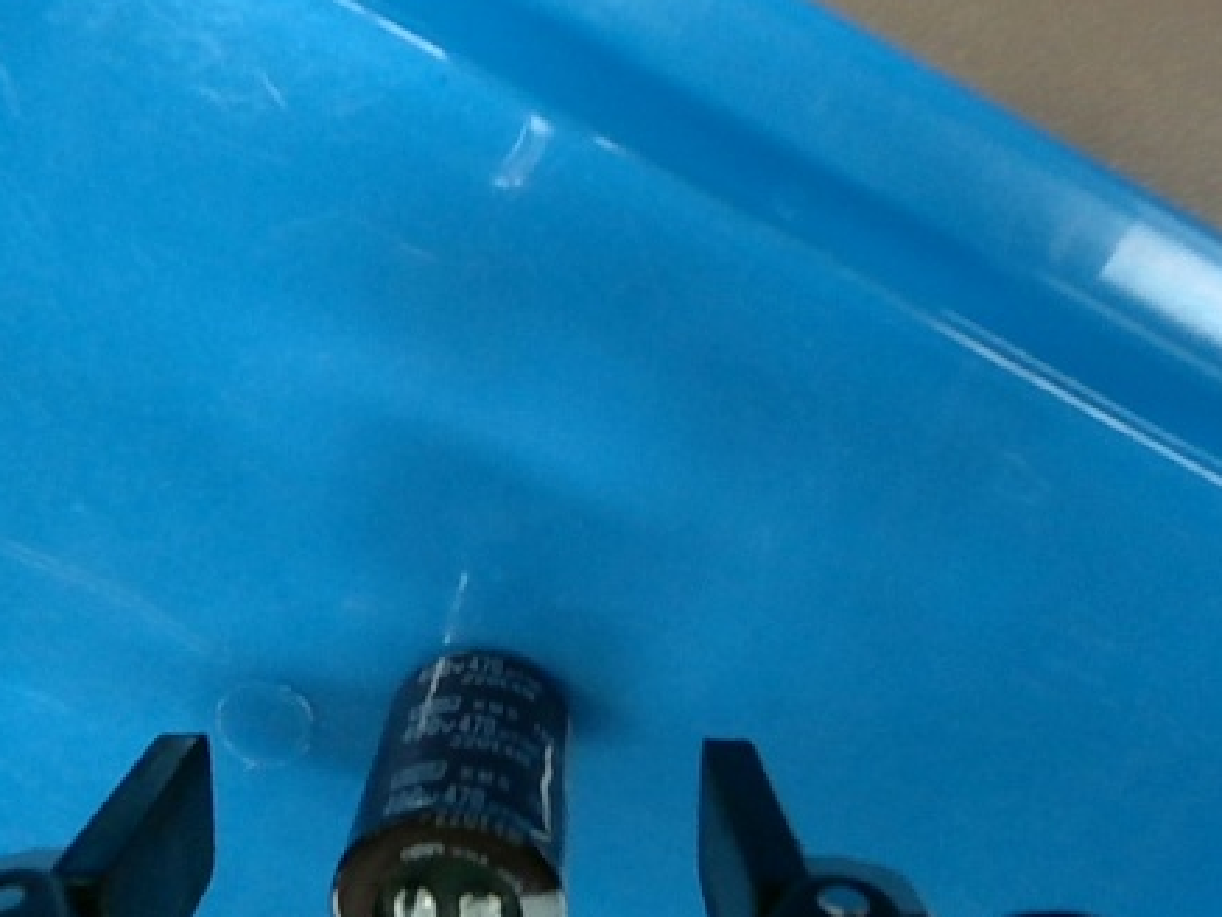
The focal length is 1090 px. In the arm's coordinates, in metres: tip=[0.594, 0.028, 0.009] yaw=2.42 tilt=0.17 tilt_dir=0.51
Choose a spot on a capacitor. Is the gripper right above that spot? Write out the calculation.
Capacitor: pixel (457, 826)
Spot straight below the gripper: (452, 821)
Gap right in the image ≈ 0.004 m
Gap up in the image ≈ 0.017 m
Image right, in the arm's axes = (cos(yaw), sin(yaw)) = (cos(2.42), sin(2.42)) = (-0.751, 0.661)
Image up, in the arm's axes = (-sin(yaw), cos(yaw)) = (-0.661, -0.751)
Move = gap right * image right + gap up * image up = 0.004 * (-0.751, 0.661) + 0.017 * (-0.661, -0.751) = (-0.014, -0.010) m
Target = tip + move = (0.594, 0.028) + (-0.014, -0.010) = (0.580, 0.018) m
Distance to move = sqrt((-0.014)^2 + (-0.010)^2) = 0.017 m
Lined up (within 0.02 m)? 0.017 < 0.02, so yes
